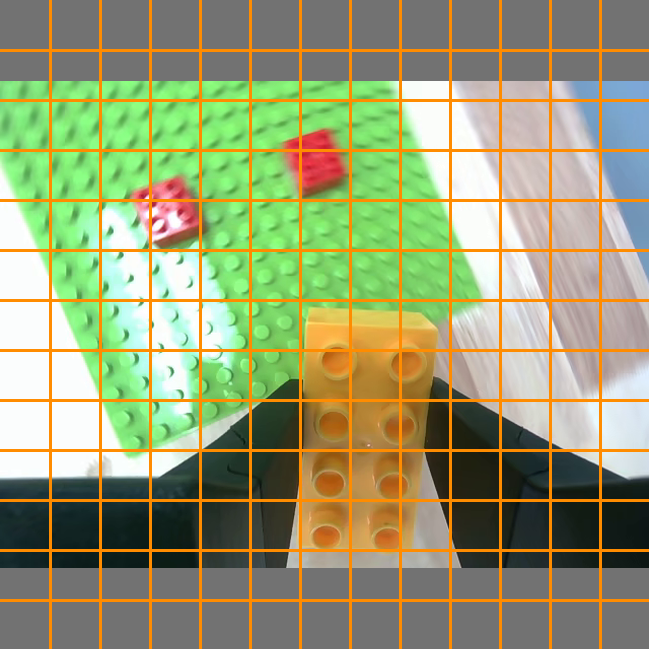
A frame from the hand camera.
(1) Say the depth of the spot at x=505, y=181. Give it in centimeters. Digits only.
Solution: 29.9
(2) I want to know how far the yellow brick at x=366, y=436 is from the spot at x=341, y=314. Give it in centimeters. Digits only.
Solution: 3.3
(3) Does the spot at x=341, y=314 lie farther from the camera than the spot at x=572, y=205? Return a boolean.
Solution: False
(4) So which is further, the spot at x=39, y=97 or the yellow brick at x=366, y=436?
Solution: spot at x=39, y=97
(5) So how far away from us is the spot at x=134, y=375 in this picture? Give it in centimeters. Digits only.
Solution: 24.7
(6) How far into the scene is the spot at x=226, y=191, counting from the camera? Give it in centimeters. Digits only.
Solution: 26.0
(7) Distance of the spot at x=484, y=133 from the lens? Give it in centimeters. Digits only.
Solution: 29.9
